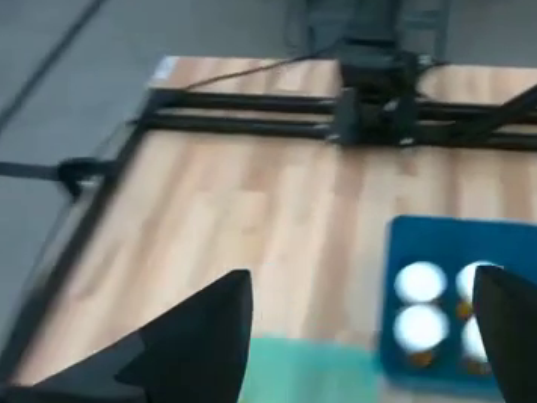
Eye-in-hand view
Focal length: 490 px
The distance between the lens and the white cap at pixel (420,322) is 0.48 m.
The white cap at pixel (420,322) is approximately 0.05 m in width.
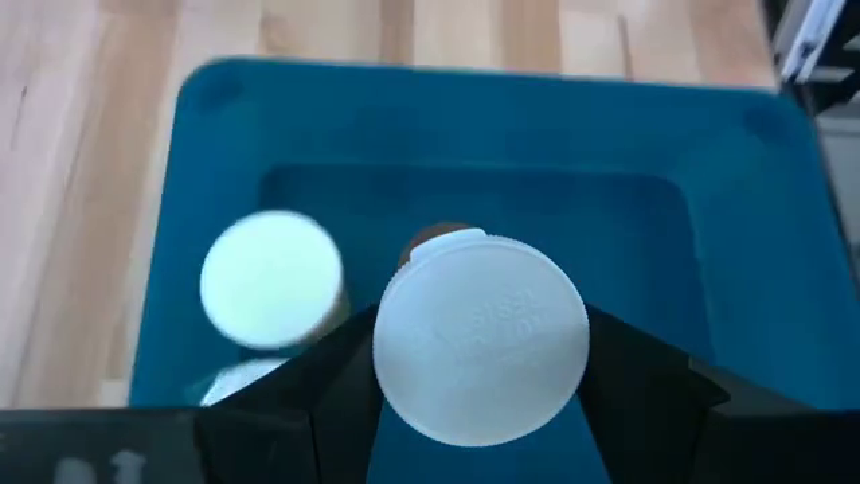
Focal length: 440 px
The distance between the lens and the white cap at pixel (481,330) is 0.09 m.
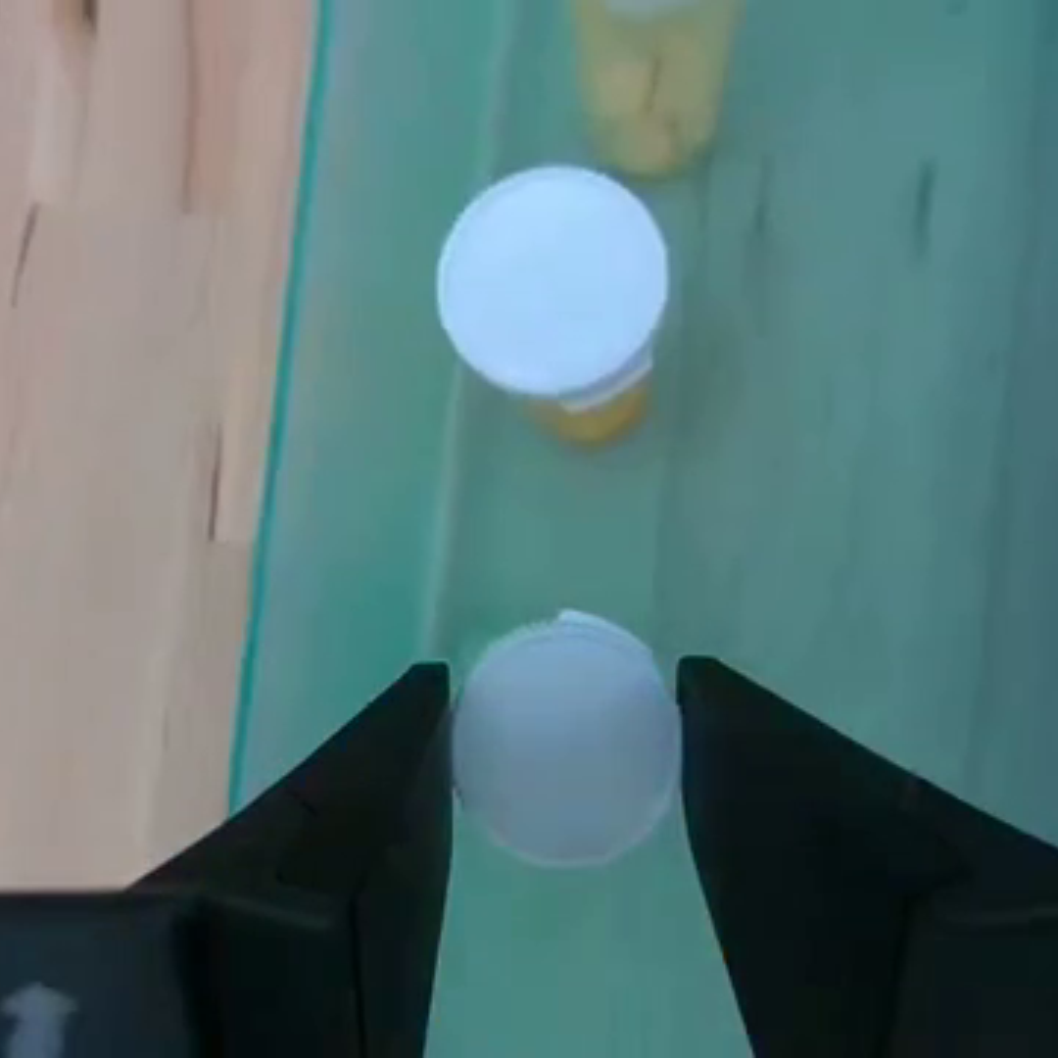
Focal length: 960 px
The distance between the lens and the small white cap at pixel (553,260) is 0.11 m.
